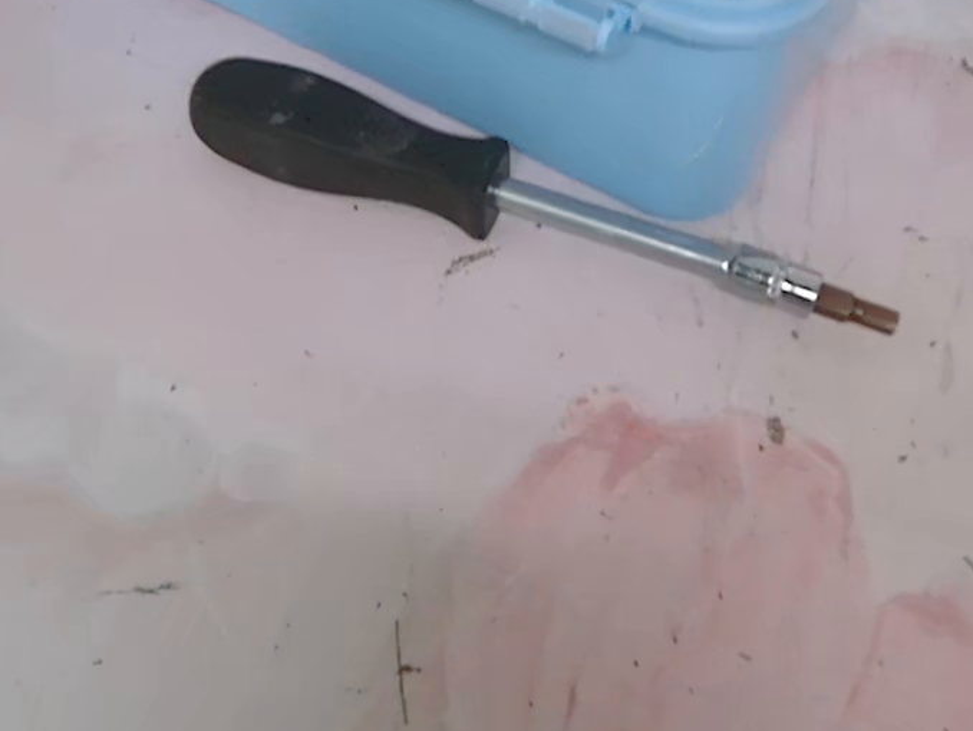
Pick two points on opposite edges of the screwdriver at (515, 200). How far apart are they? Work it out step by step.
True size ≈ 17.9 cm
Endpoints: (191, 92), (896, 327)
Apparent size = √((896 − 191)² + (327 − 92)²) = 743 px
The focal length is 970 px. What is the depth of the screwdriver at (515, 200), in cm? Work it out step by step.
Depth = focal length × true size / apparent size = 970 × 17.9 / 743 = 23.4 cm
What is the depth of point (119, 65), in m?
0.280
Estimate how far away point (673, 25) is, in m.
0.183
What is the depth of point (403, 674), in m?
0.189
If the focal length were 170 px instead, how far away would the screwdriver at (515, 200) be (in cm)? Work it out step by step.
Depth = focal length × true size / apparent size = 170 × 17.9 / 743 = 4.1 cm
